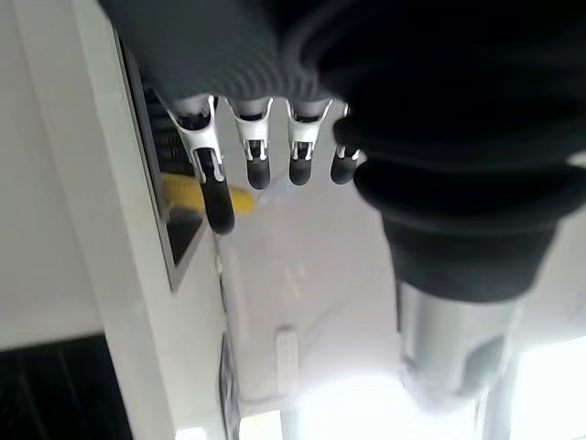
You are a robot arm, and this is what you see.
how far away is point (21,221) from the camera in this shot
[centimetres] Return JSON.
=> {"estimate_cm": 28.8}
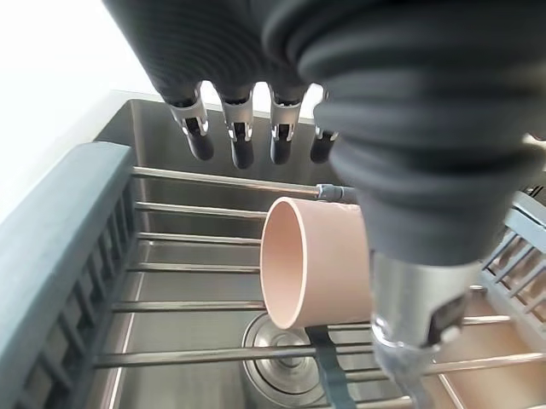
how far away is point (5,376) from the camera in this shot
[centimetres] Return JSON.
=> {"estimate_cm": 7.7}
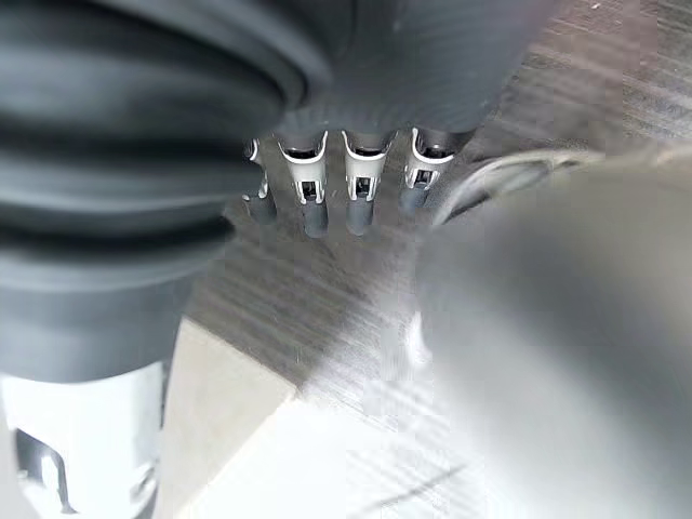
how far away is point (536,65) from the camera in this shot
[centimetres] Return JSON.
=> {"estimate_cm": 49.7}
